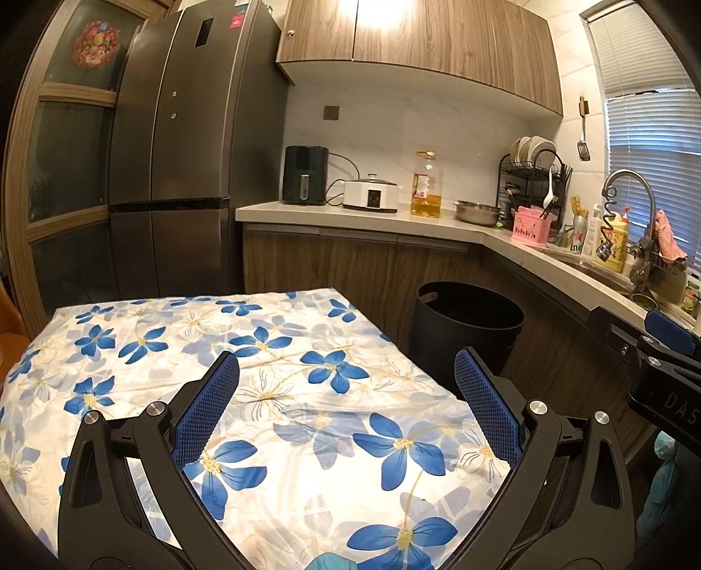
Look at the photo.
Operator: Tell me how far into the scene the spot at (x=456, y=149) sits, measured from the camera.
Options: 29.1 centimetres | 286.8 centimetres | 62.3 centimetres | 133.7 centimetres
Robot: 133.7 centimetres
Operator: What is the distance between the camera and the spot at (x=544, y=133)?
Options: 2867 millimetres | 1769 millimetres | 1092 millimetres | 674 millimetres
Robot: 1092 millimetres
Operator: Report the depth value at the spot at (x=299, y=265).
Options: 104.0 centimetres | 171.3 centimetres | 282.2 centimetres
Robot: 104.0 centimetres
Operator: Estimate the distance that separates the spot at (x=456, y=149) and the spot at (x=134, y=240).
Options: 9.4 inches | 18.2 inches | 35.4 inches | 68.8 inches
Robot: 68.8 inches
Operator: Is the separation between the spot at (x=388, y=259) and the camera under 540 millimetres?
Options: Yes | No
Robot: No
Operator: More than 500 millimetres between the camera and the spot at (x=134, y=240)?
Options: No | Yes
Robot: Yes
